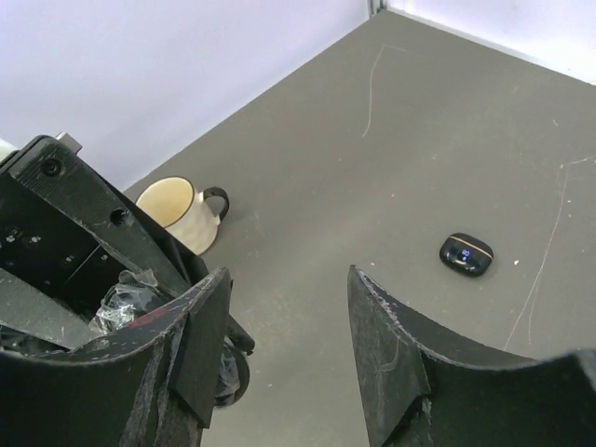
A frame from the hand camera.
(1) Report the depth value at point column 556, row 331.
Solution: 14.3 in
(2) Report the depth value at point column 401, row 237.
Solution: 18.2 in
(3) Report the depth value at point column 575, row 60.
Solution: 21.3 in
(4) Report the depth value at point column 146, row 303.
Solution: 5.7 in
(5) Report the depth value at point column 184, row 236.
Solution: 18.8 in
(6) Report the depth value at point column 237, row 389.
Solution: 5.7 in
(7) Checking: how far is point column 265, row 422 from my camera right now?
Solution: 15.2 in
